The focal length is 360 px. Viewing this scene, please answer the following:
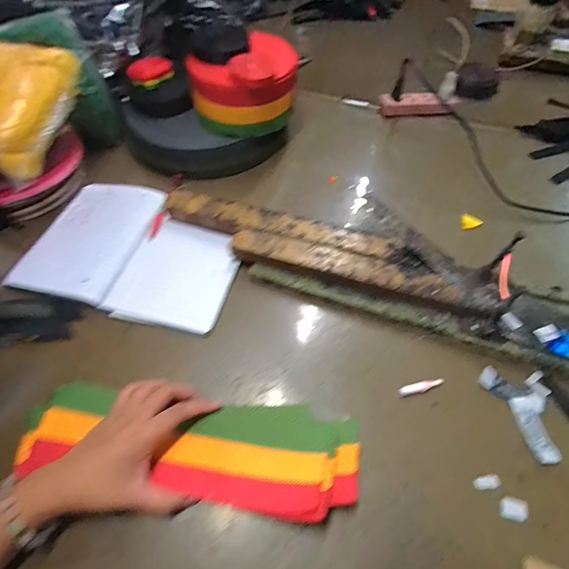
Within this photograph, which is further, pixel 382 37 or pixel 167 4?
pixel 382 37

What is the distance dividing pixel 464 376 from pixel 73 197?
0.604 metres

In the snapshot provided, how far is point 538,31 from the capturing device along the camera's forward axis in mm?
801

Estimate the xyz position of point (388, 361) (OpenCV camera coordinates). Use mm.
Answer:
(119, 89, 408)

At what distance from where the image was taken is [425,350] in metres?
0.412

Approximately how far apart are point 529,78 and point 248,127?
685mm

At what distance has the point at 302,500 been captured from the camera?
30.3 centimetres

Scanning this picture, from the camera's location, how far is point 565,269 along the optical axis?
50.0cm

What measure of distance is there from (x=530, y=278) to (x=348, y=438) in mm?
345

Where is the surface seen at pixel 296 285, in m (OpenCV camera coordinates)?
(0.015, 0.001, 0.448)

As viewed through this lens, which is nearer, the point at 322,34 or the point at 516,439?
the point at 516,439

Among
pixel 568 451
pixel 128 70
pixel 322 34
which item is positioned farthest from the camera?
pixel 322 34

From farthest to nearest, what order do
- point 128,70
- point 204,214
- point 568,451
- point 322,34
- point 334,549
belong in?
1. point 322,34
2. point 128,70
3. point 204,214
4. point 568,451
5. point 334,549

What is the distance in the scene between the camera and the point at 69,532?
32.1 cm

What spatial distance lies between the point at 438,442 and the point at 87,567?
0.347 metres

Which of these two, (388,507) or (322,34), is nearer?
(388,507)

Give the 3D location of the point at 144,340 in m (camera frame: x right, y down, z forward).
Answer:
(-0.170, 0.068, 0.427)

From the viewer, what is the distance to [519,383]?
39.1cm

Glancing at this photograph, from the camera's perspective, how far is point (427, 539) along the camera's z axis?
314 millimetres

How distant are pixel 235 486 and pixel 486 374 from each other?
290 mm

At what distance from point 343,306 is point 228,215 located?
0.200 meters

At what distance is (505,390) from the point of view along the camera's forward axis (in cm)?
38.5

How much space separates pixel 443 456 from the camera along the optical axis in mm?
357
